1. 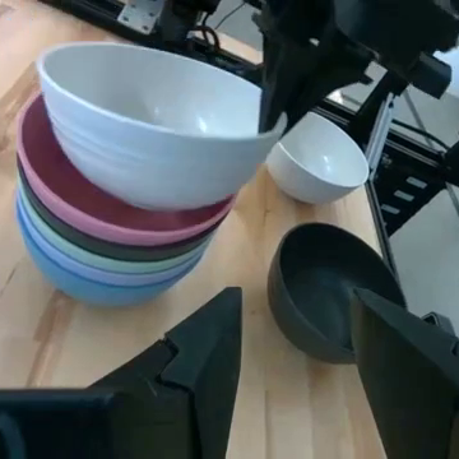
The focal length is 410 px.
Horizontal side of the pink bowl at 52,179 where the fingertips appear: right
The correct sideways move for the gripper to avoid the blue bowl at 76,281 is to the right.
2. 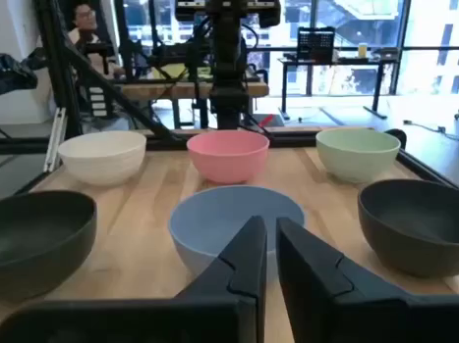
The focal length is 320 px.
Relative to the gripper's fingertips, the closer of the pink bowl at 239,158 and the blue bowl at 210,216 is the blue bowl.
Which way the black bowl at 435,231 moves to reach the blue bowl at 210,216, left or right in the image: left.
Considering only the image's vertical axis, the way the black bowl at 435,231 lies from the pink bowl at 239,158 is down.
